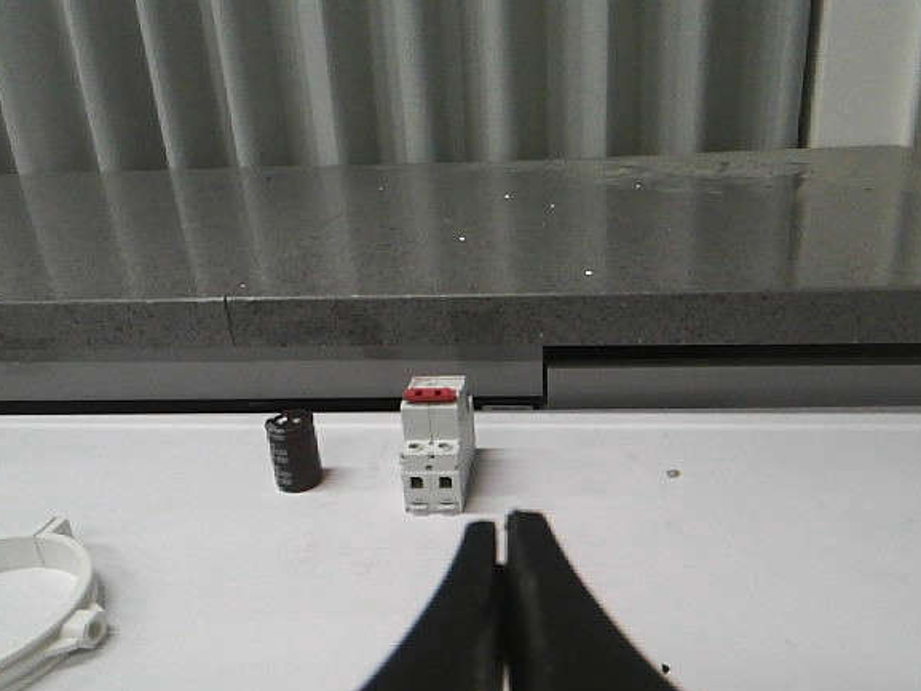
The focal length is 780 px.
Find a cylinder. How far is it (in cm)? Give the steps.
Pixel: (289, 430)
Endpoints: (287, 412), (301, 491)
Span in pixels = √((301 − 287)² + (491 − 412)²) = 80 px
Physical span ≈ 5.2 cm
Depth = focal length × physical span / span in pixels = 780 × 5.2 / 80 = 50.7 cm
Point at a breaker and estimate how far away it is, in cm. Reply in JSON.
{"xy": [438, 446], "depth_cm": 47.0}
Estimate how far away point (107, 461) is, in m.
0.561
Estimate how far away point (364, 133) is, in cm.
117.6
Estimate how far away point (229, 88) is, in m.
1.141
